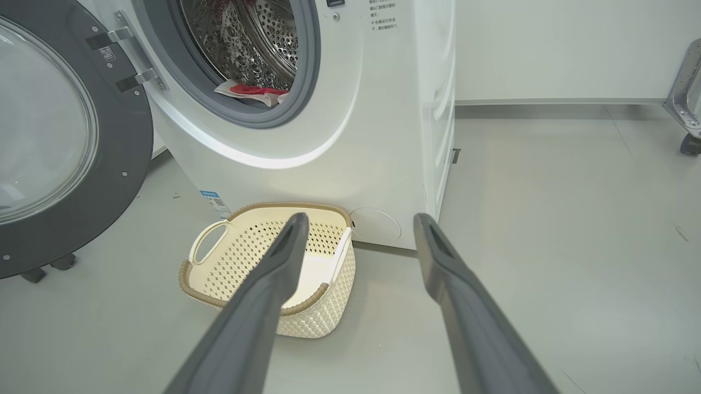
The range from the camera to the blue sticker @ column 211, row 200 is 688mm.
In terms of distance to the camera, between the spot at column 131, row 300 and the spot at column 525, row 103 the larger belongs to the spot at column 525, row 103.
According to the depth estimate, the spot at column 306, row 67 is 381mm from the camera.
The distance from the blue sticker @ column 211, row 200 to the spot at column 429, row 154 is 549mm.
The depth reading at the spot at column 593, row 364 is 329mm.
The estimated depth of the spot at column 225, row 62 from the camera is 528mm.
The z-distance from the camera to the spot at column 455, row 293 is 76mm.
